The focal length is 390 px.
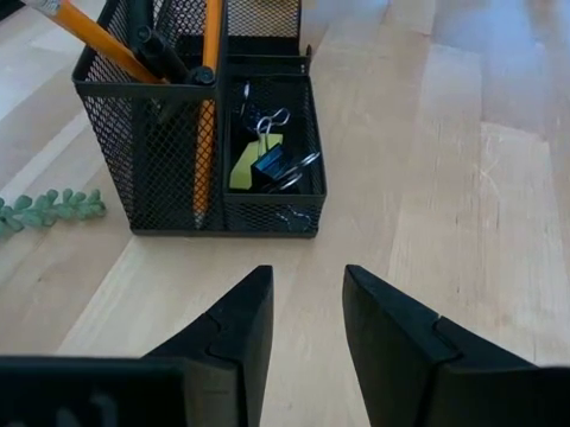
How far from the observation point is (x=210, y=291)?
197 millimetres

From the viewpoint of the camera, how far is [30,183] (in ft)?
0.755

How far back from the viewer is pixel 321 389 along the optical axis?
0.172 m

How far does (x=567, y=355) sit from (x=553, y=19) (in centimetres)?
37.0

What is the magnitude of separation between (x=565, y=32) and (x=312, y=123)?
0.328 m

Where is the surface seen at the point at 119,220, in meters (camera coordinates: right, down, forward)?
(-0.097, 0.004, 0.219)

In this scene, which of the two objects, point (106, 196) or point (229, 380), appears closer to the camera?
point (229, 380)

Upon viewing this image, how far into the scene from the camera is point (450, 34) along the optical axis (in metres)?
0.377

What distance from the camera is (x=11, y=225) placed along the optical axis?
0.206 meters

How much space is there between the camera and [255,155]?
228 mm

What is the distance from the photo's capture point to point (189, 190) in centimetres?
18.9

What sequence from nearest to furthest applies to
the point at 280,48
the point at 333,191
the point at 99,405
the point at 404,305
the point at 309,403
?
the point at 99,405
the point at 404,305
the point at 309,403
the point at 333,191
the point at 280,48

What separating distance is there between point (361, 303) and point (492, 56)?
35.9 centimetres

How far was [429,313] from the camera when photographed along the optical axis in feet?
0.250

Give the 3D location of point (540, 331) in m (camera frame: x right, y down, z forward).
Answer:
(0.128, 0.059, 0.197)

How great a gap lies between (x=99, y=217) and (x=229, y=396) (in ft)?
0.640

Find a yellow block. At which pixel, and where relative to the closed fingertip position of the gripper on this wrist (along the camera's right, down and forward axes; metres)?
(241, 173), offset (-0.029, -0.043, 0.110)

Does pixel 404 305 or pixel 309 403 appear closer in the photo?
pixel 404 305
